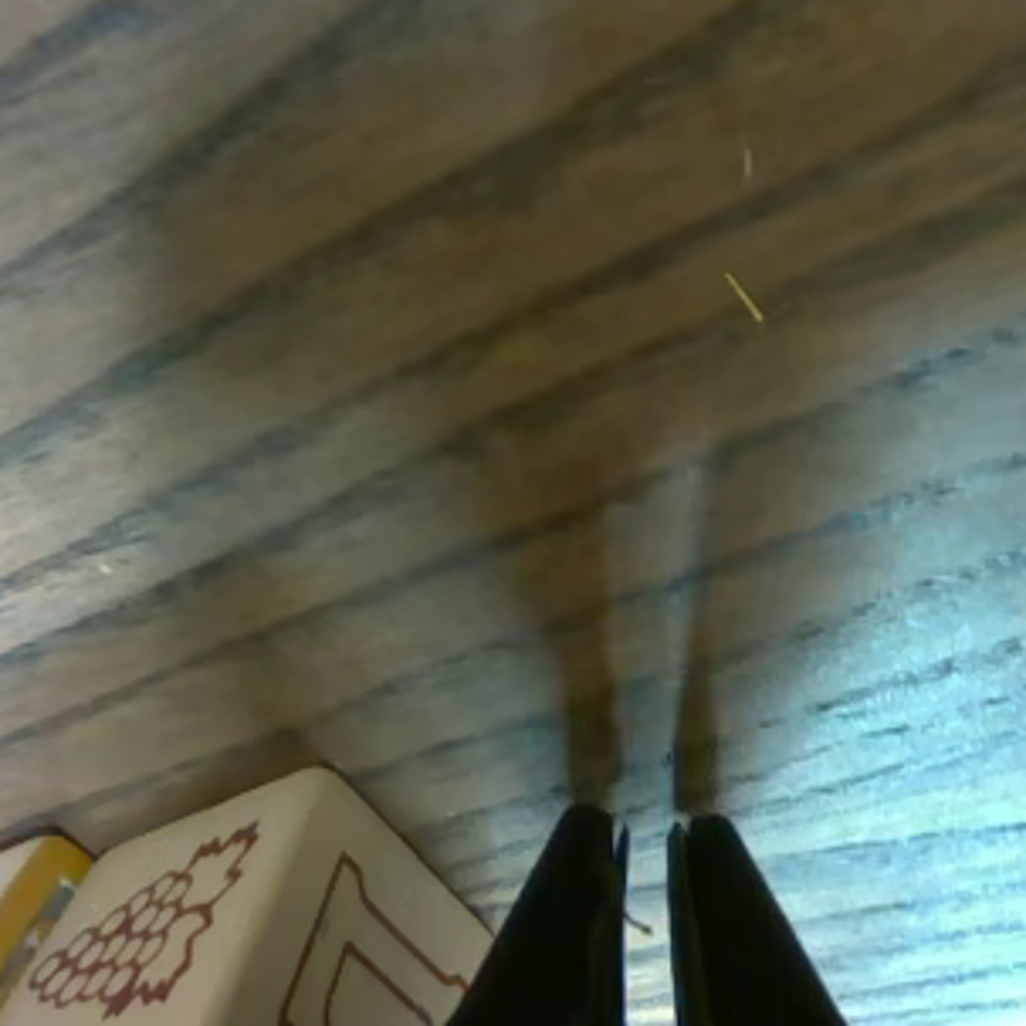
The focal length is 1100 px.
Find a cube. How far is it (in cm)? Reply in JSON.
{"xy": [262, 956], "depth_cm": 8.3}
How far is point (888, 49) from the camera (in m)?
0.065
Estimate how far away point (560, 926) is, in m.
0.071
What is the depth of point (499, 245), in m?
0.073
